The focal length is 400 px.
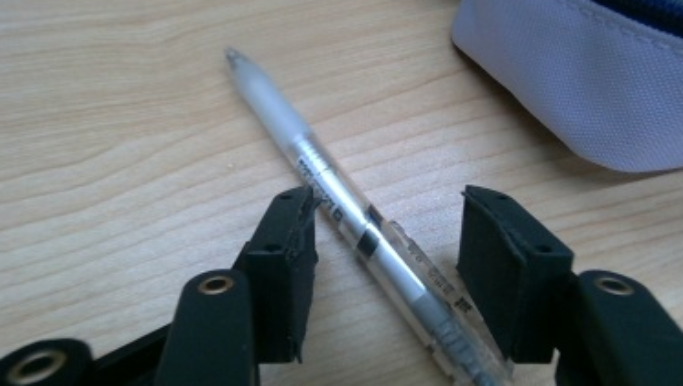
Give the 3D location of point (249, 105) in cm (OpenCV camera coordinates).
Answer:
(-3.1, -3.0, 13.6)

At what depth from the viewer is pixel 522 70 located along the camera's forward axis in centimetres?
11.7

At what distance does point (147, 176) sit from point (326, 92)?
0.219ft

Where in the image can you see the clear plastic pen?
(365, 238)

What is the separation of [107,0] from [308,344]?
170 mm

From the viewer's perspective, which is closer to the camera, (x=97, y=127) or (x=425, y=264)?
(x=425, y=264)

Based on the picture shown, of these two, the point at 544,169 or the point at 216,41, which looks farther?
the point at 216,41

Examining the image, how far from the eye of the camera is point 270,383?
0.097 metres

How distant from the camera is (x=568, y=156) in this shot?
5.05 inches

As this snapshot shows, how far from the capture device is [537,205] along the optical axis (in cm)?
11.9

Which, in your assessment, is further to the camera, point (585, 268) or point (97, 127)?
point (97, 127)

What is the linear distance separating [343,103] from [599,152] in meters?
0.081

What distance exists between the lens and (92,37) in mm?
162

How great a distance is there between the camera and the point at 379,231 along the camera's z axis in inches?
4.16

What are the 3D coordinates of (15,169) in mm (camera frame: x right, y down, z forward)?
(-105, -8, 130)

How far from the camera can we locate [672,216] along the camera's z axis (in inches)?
4.59

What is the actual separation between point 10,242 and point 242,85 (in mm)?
84

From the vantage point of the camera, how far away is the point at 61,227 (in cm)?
11.9
